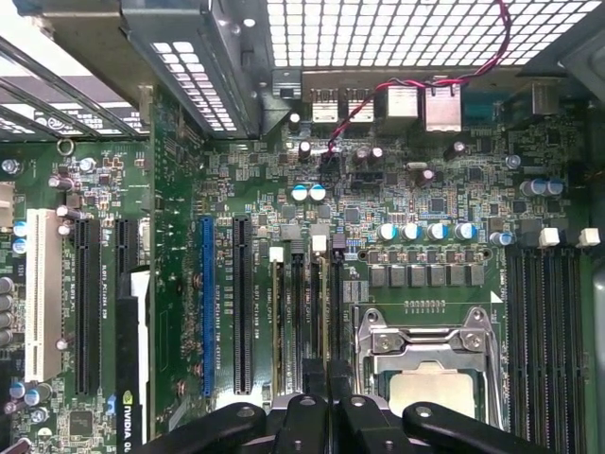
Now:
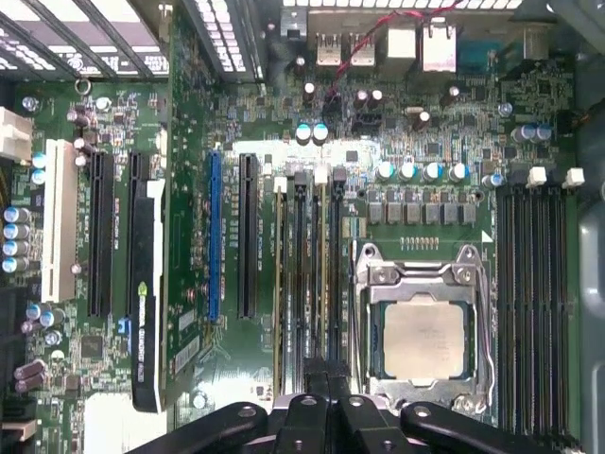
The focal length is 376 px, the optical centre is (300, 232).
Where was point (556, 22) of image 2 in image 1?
[566, 76]
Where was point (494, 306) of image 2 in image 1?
[506, 371]
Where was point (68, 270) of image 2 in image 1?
[53, 347]
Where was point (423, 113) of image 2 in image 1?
[426, 171]
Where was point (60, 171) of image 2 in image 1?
[42, 241]
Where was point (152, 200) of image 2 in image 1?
[136, 299]
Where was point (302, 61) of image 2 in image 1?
[296, 118]
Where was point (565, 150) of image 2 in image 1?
[578, 203]
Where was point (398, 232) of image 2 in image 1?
[402, 295]
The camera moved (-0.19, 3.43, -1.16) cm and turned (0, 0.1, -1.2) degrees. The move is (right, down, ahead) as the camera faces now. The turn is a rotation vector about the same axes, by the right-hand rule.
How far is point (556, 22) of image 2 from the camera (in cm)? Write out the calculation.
Same point in image 1: (566, 76)
Lens distortion: small
Corrected for the turn = (566, 76) rotated by (0, -0.1, 1.2) degrees = (568, 82)
Shift in y = 82 − 22 = 60 px
Pixels from centre = 82 − 232 = -150 px
Depth = (focal length × move down − pixels from centre × move ahead) / shift = (376 × 3.43 − (-150) × (-1.16)) / 60 = (1289.68 − 174) / 60 = 1115.68 / 60 = 18.6 cm
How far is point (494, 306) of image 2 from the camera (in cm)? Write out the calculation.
Same point in image 1: (506, 371)
Lens distortion: small
Corrected for the turn = (506, 371) rotated by (0, -0.1, 1.2) degrees = (502, 375)
Shift in y = 375 − 306 = 69 px
Pixels from centre = 375 − 232 = 143 px
Depth = (focal length × move down − pixels from centre × move ahead) / shift = (376 × 3.43 − 143 × (-1.16)) / 69 = (1289.68 − (-165.88)) / 69 = 1455.56 / 69 = 21.1 cm
